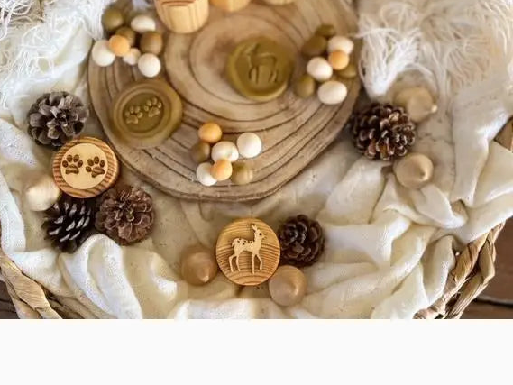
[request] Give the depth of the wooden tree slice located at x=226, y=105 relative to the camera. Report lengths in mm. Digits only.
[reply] 623
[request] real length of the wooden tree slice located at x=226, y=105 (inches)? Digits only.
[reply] 6.4
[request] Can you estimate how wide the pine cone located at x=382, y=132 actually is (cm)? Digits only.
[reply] 3.8
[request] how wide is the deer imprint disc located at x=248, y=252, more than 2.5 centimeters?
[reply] yes
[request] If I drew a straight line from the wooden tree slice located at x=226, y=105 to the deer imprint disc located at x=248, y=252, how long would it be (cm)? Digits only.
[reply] 9.4
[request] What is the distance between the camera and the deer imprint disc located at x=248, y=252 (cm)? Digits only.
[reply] 58.1
